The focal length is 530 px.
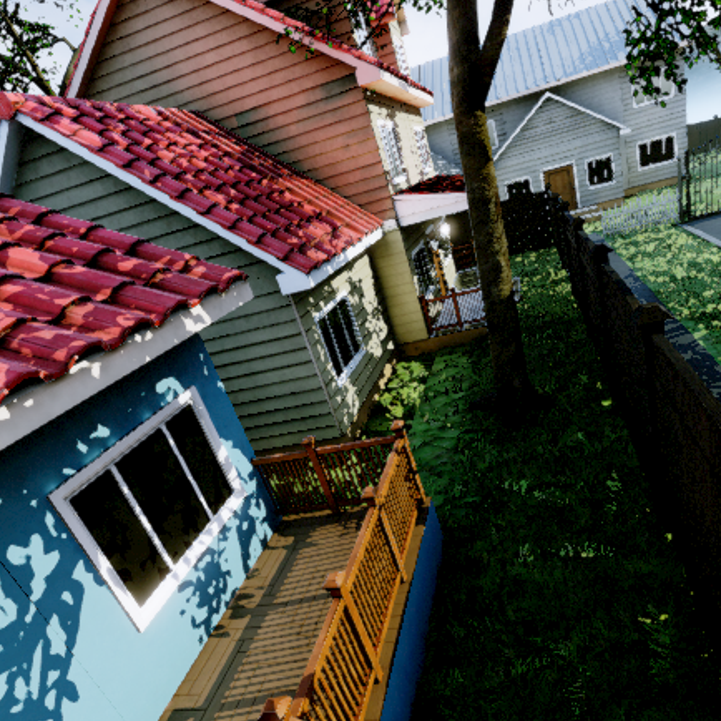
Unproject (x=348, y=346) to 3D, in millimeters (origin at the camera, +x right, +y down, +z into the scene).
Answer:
(-201, -232, 11035)

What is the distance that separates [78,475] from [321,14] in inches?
459

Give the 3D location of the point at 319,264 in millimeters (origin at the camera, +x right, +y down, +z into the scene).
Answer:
(-600, -1481, 8996)

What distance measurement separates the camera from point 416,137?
18.1 metres

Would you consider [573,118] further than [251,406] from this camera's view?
Yes

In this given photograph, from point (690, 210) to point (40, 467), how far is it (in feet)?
75.9

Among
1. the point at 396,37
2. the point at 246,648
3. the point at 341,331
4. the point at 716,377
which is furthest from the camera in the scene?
the point at 396,37

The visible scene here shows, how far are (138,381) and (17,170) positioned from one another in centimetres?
619

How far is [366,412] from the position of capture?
36.5ft

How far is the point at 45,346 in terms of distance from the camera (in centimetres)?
378

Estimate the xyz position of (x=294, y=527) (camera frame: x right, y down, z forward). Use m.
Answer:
(-0.80, 2.09, 6.55)

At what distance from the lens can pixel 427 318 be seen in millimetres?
13843

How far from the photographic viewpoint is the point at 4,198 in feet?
20.4

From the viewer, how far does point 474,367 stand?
1165 centimetres

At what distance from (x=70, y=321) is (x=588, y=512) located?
570 cm

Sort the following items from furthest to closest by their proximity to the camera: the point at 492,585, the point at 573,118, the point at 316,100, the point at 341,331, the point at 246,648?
1. the point at 573,118
2. the point at 316,100
3. the point at 341,331
4. the point at 492,585
5. the point at 246,648

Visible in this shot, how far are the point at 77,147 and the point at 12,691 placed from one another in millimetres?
7573

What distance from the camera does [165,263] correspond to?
19.1ft

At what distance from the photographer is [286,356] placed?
9440 millimetres

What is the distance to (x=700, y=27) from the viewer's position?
8.56 metres

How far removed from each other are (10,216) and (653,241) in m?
19.2

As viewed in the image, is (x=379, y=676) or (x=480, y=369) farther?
(x=480, y=369)

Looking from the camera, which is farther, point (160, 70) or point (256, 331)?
point (160, 70)
